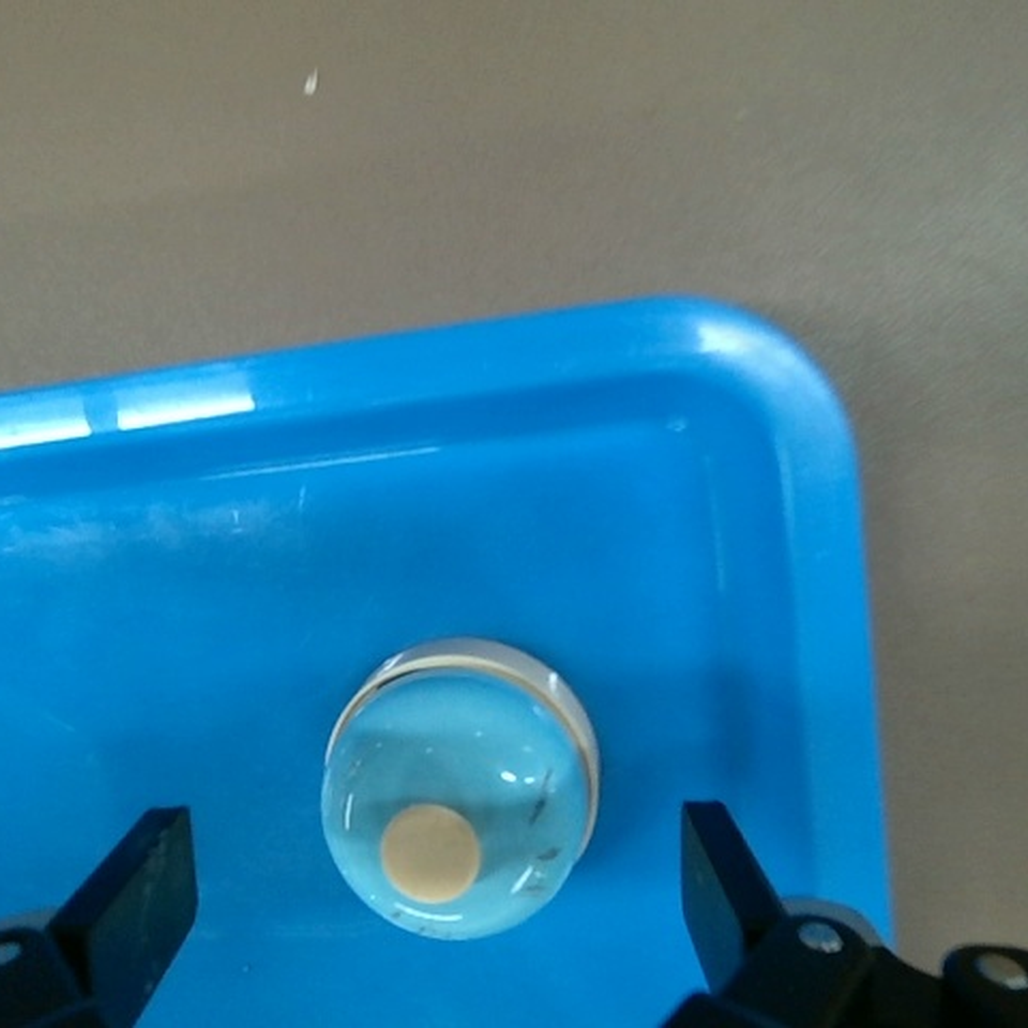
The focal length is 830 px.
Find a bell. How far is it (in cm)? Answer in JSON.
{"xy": [457, 787], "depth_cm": 16.7}
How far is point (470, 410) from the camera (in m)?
0.169
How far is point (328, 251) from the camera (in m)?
0.196
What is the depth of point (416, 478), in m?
0.197
